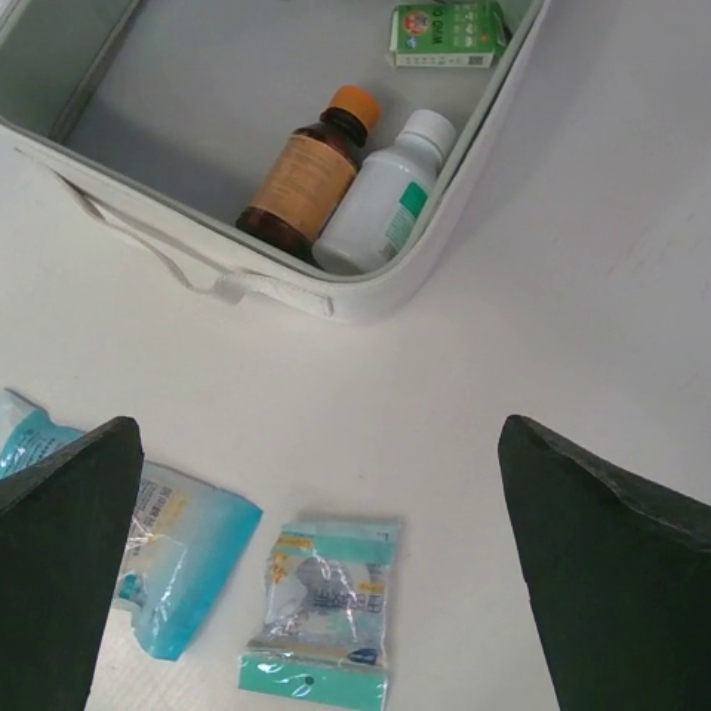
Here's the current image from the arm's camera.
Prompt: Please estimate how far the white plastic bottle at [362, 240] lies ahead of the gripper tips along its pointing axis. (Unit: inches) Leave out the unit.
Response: 6.8

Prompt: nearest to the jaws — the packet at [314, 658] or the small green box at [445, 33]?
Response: packet

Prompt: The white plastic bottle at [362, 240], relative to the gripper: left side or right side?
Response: right

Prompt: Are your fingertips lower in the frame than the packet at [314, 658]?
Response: no

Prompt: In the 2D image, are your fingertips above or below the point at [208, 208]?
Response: below

